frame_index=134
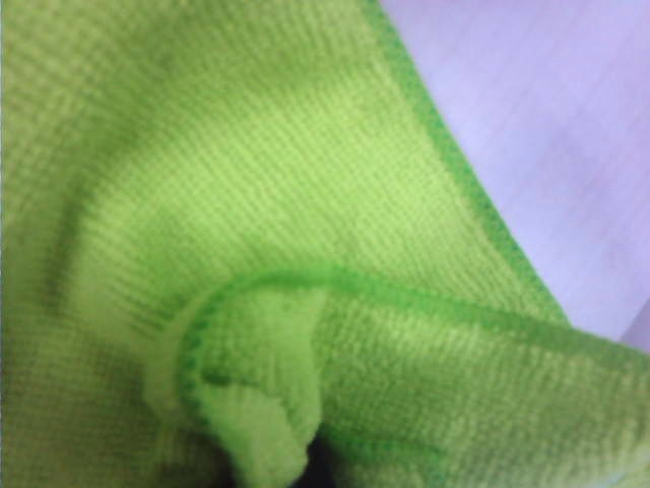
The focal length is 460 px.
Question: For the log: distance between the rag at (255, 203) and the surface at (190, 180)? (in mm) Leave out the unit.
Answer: 14

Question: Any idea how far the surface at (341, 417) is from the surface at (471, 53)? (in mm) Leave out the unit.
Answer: 85

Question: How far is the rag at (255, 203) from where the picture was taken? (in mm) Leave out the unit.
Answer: 96

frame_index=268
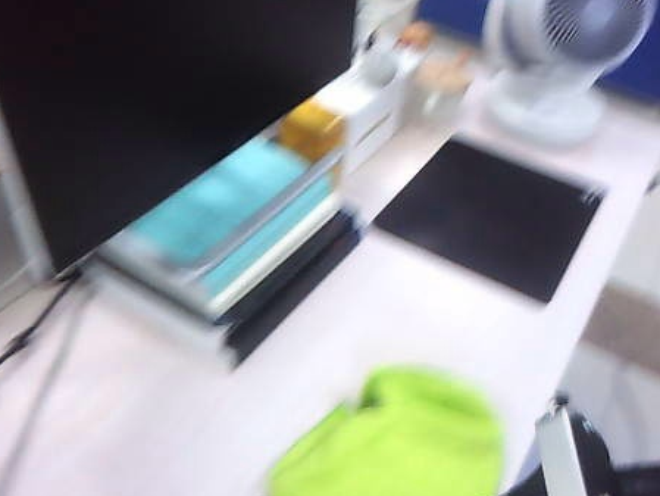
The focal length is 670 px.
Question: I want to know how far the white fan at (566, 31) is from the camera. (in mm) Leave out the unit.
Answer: 1026

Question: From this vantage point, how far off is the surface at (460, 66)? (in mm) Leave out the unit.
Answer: 1166

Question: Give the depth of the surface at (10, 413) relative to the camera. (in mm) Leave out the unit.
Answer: 709

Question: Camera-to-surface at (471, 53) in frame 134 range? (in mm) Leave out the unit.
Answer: 104

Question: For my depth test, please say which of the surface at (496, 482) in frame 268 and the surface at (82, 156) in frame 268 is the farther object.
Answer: surface at (496, 482) in frame 268

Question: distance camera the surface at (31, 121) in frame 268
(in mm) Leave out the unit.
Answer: 509

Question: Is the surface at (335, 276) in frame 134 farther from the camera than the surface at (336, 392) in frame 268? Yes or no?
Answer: no

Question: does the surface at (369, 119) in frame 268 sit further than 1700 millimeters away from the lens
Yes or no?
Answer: no

